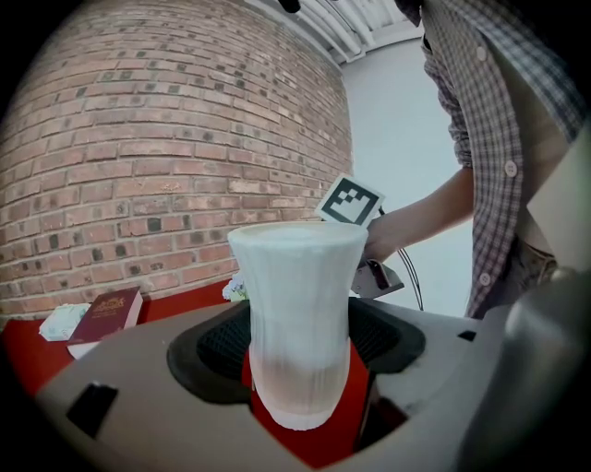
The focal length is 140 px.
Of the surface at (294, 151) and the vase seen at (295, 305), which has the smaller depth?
The vase seen at (295, 305) sits closer.
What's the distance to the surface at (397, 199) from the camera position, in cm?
I'd say 95.3cm.
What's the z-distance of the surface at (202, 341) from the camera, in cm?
It's 4.3cm away.
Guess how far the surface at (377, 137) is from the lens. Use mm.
The camera is 948mm from the surface at (377, 137).
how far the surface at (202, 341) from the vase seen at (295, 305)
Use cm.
About 4.5cm.
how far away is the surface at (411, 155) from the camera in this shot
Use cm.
Somewhere near 80.9cm.
